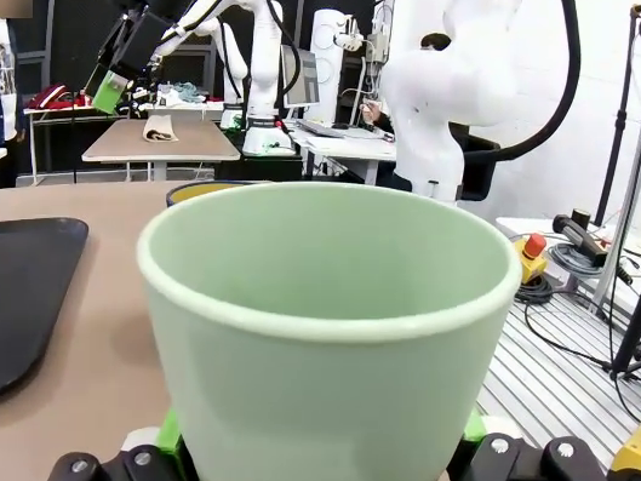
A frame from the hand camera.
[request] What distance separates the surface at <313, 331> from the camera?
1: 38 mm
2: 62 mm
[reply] 2
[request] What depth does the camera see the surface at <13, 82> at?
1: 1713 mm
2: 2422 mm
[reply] 1
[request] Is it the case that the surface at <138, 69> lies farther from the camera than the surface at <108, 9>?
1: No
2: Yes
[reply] 1
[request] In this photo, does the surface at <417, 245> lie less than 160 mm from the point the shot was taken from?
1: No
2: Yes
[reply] 2
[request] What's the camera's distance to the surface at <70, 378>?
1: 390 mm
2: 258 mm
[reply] 2
